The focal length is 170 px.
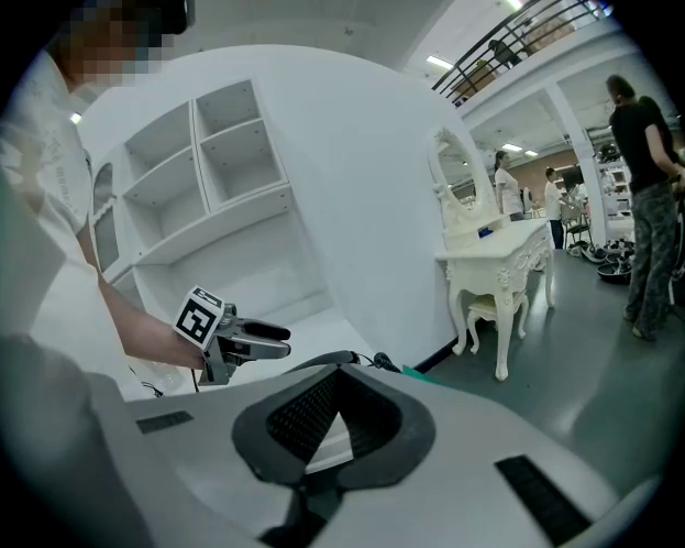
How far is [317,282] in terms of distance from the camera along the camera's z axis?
2.539 ft

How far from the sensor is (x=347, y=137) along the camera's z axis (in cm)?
75.8

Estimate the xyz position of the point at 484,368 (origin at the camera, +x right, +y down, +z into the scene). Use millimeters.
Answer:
(900, 592, 774)

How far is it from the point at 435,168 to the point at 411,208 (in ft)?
1.183

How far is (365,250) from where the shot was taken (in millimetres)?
824

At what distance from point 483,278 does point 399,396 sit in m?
0.919

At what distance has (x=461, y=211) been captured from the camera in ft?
3.041

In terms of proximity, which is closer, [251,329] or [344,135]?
[251,329]

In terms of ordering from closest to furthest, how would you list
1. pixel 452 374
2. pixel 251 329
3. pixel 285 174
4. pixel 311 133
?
pixel 251 329, pixel 285 174, pixel 311 133, pixel 452 374

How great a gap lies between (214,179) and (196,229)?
20.7 cm

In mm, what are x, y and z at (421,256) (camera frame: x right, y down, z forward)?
(463, -101, 917)

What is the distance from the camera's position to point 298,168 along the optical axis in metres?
0.716

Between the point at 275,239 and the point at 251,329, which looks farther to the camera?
the point at 275,239

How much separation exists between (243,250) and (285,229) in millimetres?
213

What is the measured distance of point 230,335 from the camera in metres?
0.219

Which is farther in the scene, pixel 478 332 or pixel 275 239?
pixel 478 332

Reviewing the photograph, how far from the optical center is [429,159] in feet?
2.921

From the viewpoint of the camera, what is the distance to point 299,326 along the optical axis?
0.664 metres

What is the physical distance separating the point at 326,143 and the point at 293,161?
20.1cm

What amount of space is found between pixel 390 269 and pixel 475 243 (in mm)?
564

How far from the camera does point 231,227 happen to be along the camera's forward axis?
0.600 m

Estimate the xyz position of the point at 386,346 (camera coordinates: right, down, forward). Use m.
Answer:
(0.254, 0.416, 0.897)

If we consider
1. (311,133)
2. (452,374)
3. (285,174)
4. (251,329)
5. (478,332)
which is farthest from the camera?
(478,332)
